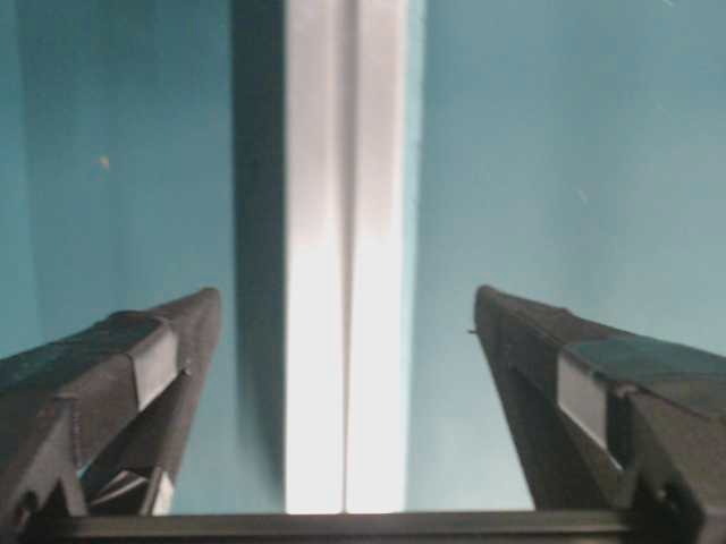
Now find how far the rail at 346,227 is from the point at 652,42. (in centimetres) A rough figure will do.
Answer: Straight line: 12 centimetres.
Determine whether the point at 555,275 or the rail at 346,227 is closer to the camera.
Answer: The closer one is the rail at 346,227.
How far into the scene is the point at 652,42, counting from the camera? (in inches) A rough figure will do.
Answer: 9 inches or so.
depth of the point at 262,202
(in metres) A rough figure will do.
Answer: Close to 0.24 metres.
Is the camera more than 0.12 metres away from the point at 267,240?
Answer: yes
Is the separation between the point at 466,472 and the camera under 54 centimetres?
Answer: yes
